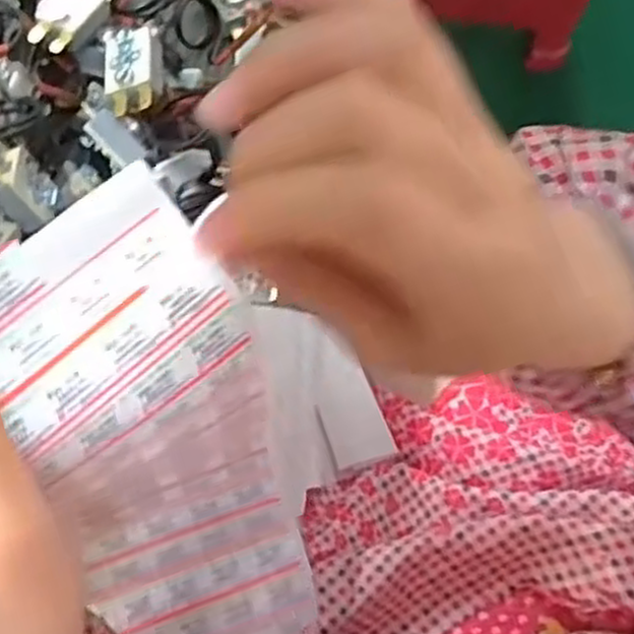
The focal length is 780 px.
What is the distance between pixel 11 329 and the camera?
0.200 m

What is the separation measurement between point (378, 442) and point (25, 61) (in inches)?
14.54

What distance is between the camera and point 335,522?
0.540m

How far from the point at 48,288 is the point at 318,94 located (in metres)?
0.094

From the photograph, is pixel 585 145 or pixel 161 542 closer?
pixel 585 145

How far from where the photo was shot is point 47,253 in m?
0.204

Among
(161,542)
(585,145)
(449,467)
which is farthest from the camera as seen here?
(449,467)

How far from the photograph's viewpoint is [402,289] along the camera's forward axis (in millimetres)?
180

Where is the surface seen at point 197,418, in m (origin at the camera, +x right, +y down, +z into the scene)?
(-0.039, 0.031, 0.250)

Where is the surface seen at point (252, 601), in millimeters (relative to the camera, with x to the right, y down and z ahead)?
(-31, 121, 355)

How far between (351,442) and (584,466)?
0.153 metres

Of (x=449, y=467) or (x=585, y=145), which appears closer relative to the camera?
(x=585, y=145)

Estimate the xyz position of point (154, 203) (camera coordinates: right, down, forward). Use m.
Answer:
(-0.048, -0.033, 0.221)

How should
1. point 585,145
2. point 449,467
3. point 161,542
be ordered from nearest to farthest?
point 585,145 < point 161,542 < point 449,467

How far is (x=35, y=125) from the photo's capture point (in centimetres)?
40.0

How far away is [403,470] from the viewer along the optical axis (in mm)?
575

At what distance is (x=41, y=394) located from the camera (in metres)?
0.203

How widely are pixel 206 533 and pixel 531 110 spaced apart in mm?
1143

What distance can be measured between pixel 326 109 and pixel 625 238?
0.489ft

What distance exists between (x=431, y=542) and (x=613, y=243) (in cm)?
27.9

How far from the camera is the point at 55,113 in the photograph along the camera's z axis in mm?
413

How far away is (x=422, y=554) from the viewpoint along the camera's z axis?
50.1cm
